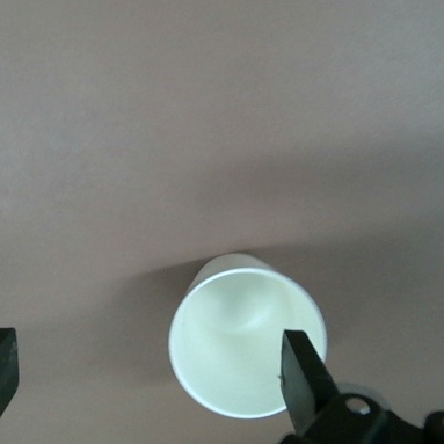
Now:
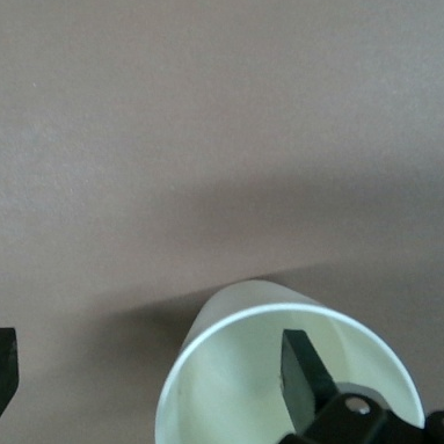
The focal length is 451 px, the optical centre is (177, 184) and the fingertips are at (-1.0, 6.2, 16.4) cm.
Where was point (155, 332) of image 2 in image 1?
[163, 289]
